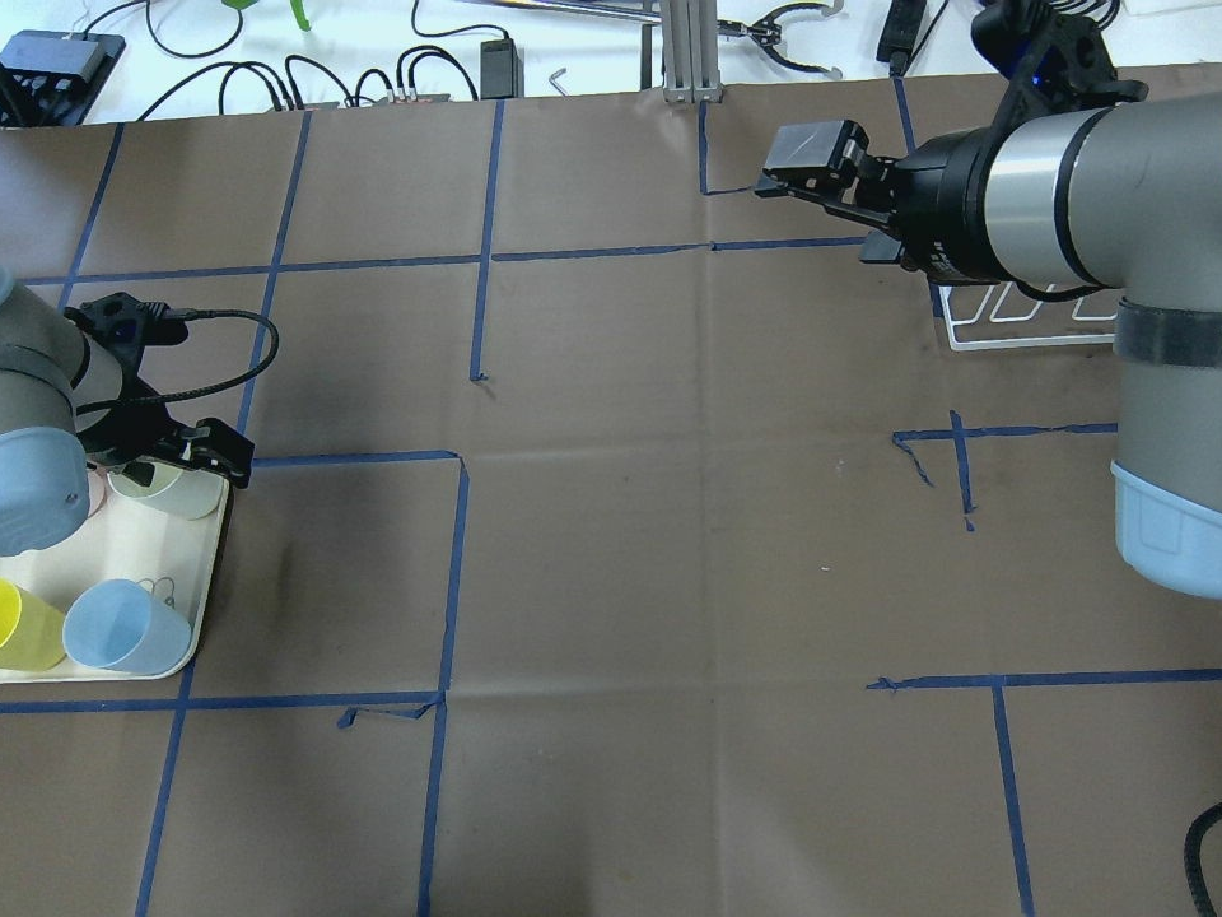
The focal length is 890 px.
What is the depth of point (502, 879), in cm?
73.3
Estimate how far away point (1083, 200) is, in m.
0.36
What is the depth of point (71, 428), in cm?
55.7
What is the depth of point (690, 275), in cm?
97.0
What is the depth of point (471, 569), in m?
0.84
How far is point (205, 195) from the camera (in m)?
1.06
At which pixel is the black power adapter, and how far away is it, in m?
(502, 61), 1.216 m
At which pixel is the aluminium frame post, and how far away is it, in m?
(691, 74), 1.029 m
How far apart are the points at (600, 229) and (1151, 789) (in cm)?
76.5
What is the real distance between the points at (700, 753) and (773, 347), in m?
0.41
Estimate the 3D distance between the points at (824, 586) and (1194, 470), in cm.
50.0
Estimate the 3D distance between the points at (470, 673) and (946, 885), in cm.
44.0
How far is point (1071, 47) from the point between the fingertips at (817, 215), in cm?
18.0
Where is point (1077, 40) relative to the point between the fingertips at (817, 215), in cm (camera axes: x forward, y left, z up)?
-14.3, -10.3, 4.5
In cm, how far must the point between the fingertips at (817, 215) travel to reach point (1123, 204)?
24.9
